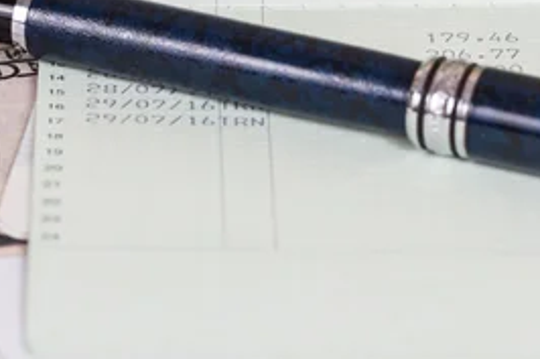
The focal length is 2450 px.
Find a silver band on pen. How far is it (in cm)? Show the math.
Pixel: (441, 106)
Edges: (433, 153), (449, 59)
Apparent span = √((449 - 433)² + (153 - 59)²) = 95 px
Real span ≈ 1.1 cm
Depth = focal length · real span / apparent span = 2450 · 1.1 / 95 = 28.4 cm
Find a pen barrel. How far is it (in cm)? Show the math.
Pixel: (218, 55)
Edges: (27, 15), (405, 100)
Apparent span = √((405 - 27)² + (100 - 15)²) = 387 px
Real span ≈ 4.7 cm
Depth = focal length · real span / apparent span = 2450 · 4.7 / 387 = 29.8 cm
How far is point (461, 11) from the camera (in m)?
0.311
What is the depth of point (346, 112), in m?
0.294
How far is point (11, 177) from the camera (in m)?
0.298
